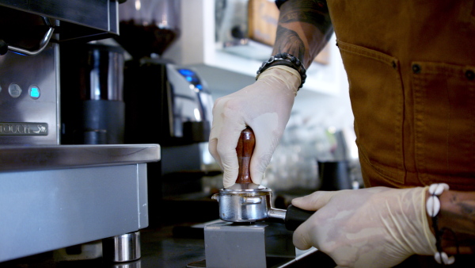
Question: The white bracelet and the apron pocket at 377,110: which is the larger item?
Answer: the apron pocket

Question: Before I go further, how long is the tamper handle at 245,155? A rough figure will do. Spell it out.
Answer: three inches

Question: Identify the one closer to the camera: the white latex glove at 256,116 or the white bracelet.
Answer: the white bracelet

Question: Camera-to-black cylindrical container at 93,94 range? A rough figure will do. Spell it out.
Answer: forty-one inches

Question: In the real world, how wide is the white latex glove at 256,116? A rough figure will do. Spell it out.
Answer: four inches

Question: How about the black cylindrical container at 93,94, does it exceed 7.5 inches across?
Answer: no

